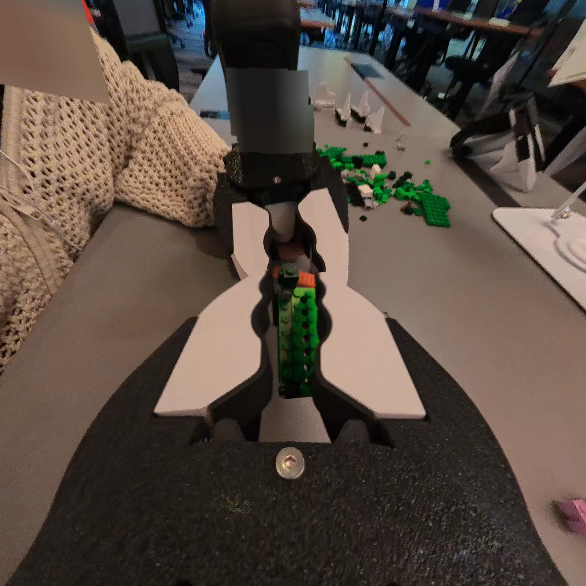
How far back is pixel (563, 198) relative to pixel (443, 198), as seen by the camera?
5.8 centimetres
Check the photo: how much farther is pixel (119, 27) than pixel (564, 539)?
32.9 centimetres
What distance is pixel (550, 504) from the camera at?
16.3 centimetres
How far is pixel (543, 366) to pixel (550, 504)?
11.4 centimetres
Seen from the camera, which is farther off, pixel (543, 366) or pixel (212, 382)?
pixel (543, 366)
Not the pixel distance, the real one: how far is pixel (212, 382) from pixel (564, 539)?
24.5 centimetres
